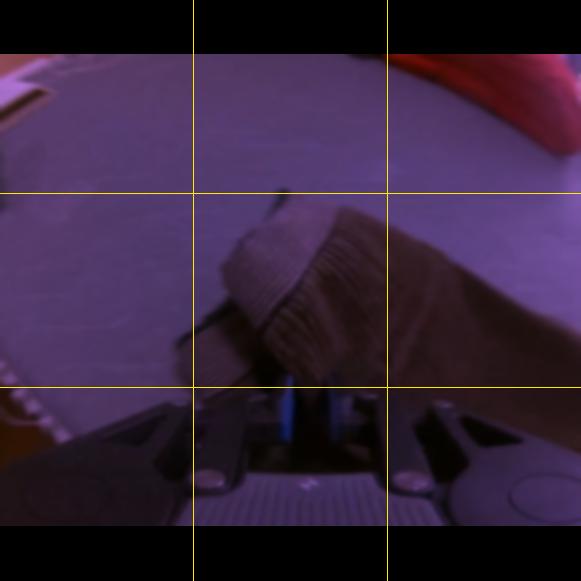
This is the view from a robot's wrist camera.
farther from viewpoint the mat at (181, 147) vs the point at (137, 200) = mat at (181, 147)
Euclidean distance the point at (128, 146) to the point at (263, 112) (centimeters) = 21.6
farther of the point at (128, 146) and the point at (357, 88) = point at (357, 88)
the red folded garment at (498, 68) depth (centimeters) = 61.8
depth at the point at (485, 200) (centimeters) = 46.9
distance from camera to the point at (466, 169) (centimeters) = 50.9
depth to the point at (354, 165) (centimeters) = 45.2
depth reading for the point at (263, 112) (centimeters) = 50.5
